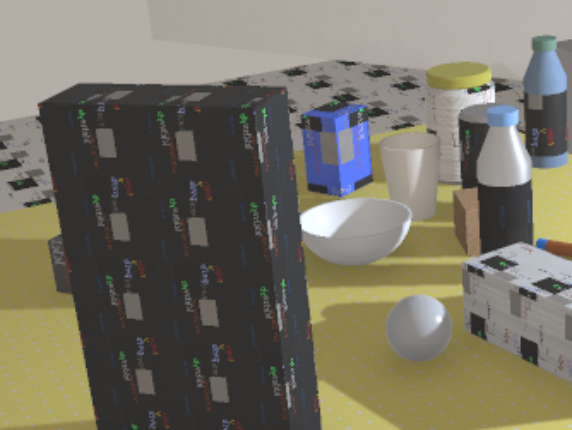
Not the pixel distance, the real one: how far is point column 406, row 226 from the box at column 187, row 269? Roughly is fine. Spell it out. Forty-five centimetres.
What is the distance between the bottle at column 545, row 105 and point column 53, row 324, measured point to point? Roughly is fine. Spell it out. Sixty-six centimetres.
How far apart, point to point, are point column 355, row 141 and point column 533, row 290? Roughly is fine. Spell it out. Fifty-four centimetres.
